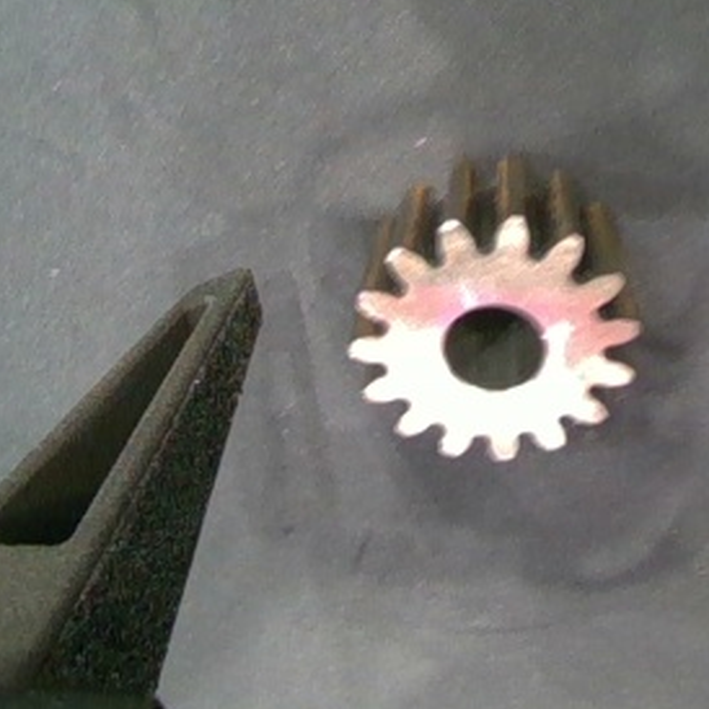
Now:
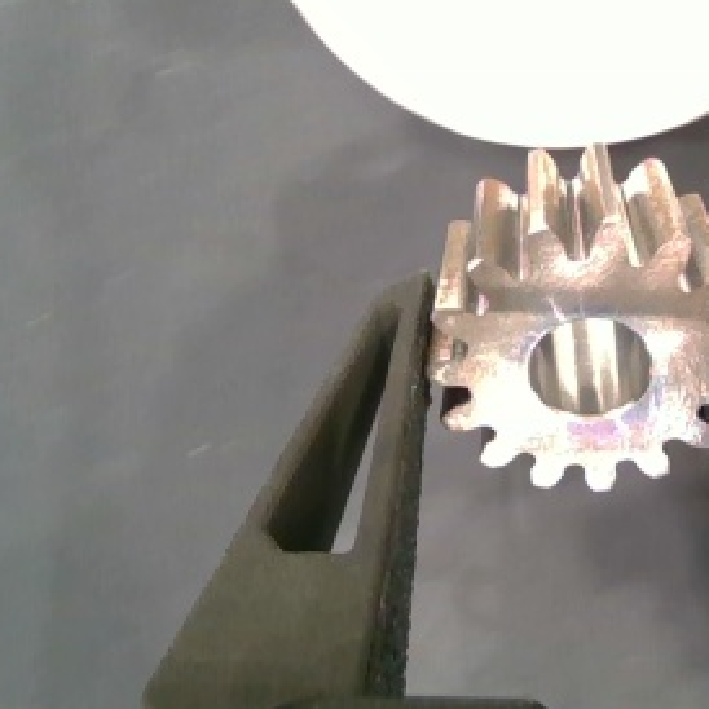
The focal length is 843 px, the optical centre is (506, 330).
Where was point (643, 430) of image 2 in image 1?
moved
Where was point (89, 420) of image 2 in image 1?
[356, 215]
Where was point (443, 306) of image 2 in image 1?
moved
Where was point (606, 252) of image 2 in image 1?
moved
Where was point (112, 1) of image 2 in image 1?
out of view
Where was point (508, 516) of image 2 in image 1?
out of view
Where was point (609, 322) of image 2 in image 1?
moved
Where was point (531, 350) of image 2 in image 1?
moved
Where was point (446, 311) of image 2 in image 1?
moved
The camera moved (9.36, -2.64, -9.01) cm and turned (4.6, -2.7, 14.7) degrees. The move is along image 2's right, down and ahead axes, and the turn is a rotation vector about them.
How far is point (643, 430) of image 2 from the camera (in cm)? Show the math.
Match in image 1: it moved, so can't triangulate
Estimated depth ≈ 11.2 cm
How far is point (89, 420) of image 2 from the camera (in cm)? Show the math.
Match in image 1: (356, 215)
Lens distortion: small
Corrected for the turn = (356, 215) rotated by (-4.6, 2.7, -14.7) degrees = (382, 319)
Shift in x = 382 - 89 = 293 px
Pixels from centre = 382 - 506 = -124 px
Depth = (focal length · move right - pixels from centre · move ahead) / shift = (843 · 9.36 - (-124) · (-9.01)) / 293 = (7890.48 - 1117.24) / 293 = 6773.24 / 293 = 23.1 cm
